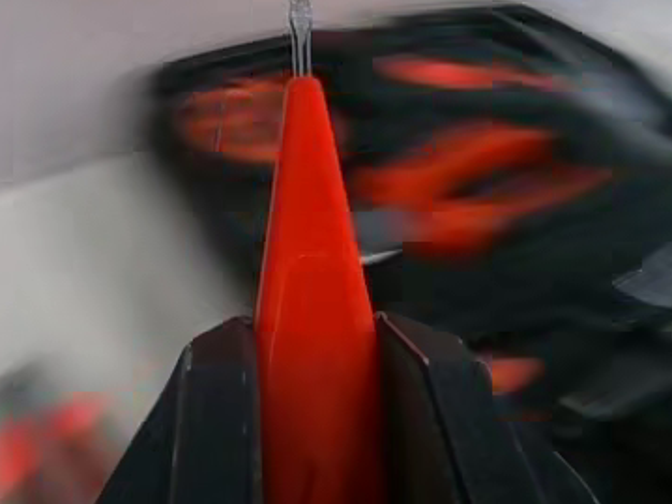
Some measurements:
What distance separates the spot at x=160, y=184 from the camera? Use a full sentence.
In camera coordinates, the spot at x=160, y=184 has a depth of 26.0 cm.

Range to the spot at x=139, y=311? Use a full sentence.
The z-distance from the camera to the spot at x=139, y=311 is 22.1 cm.

I need to know if the spot at x=257, y=137 is closer than 20 cm to the camera.
No.

distance camera the spot at x=154, y=171
Use a full sentence.
Along the camera's viewing axis, the spot at x=154, y=171 is 26.4 cm out.

what is distance between the spot at x=139, y=311 and the spot at x=257, y=137
Use a full sentence.
As the crow flies, the spot at x=139, y=311 to the spot at x=257, y=137 is 7.3 cm.

depth of the spot at x=313, y=325
Tell me briefly.
The camera depth at the spot at x=313, y=325 is 8.9 cm.

